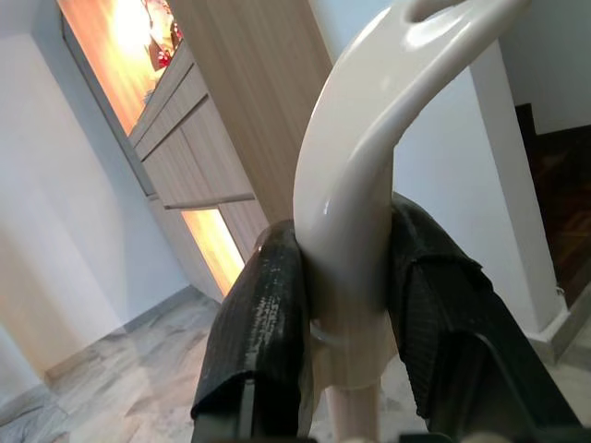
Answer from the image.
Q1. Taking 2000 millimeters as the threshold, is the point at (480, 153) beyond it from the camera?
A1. no

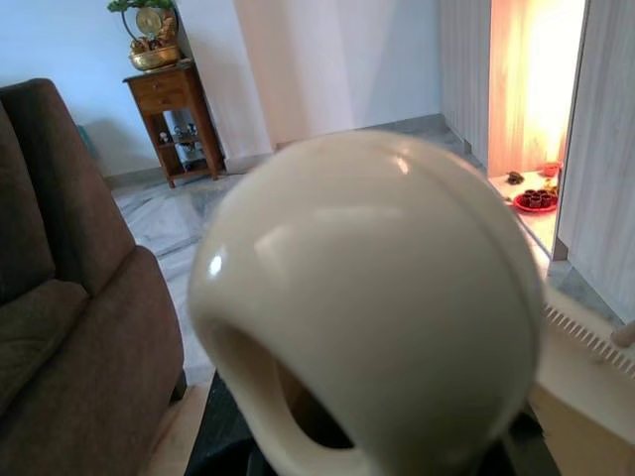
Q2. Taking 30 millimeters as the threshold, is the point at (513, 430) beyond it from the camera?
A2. yes

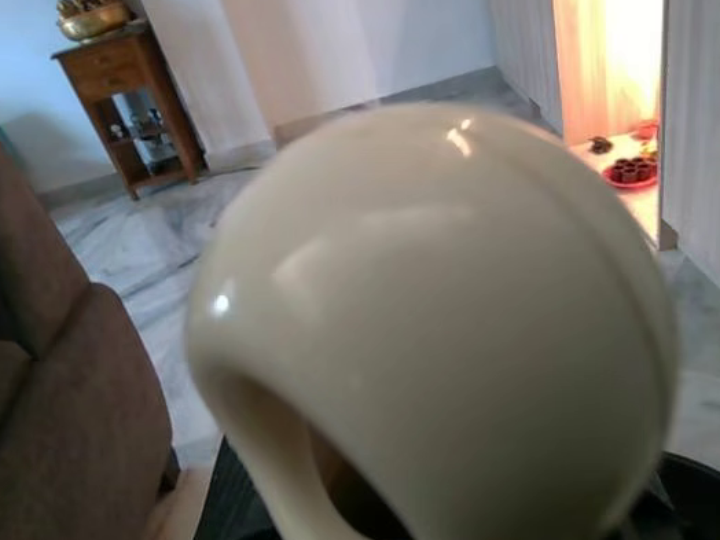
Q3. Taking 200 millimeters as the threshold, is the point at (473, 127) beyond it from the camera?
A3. no

